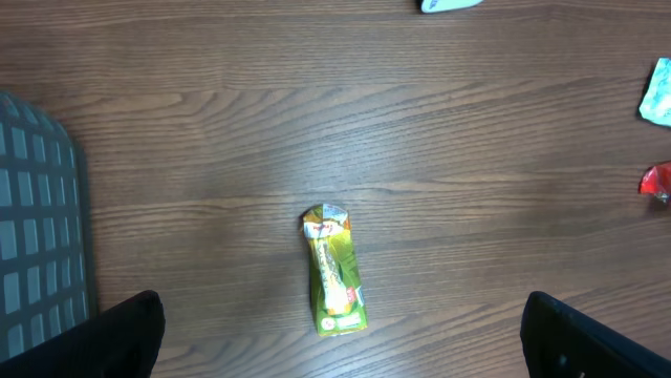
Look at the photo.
(1) How much further from the camera does point (489, 235) appear to be than point (78, 202)? Reply in plain English.
Solution: Measured from the camera, point (489, 235) sits behind point (78, 202) by 9.6 centimeters.
(2) Looking at this photo, what's the depth of point (398, 165)? Reply in plain English.
Solution: The z-distance from the camera to point (398, 165) is 41.9 centimeters.
(3) Now determine: point (104, 332) or point (583, 188), which is farther from the camera? Reply in plain English.
Solution: Checking point (104, 332) against point (583, 188), the farther from the camera turns out to be point (583, 188).
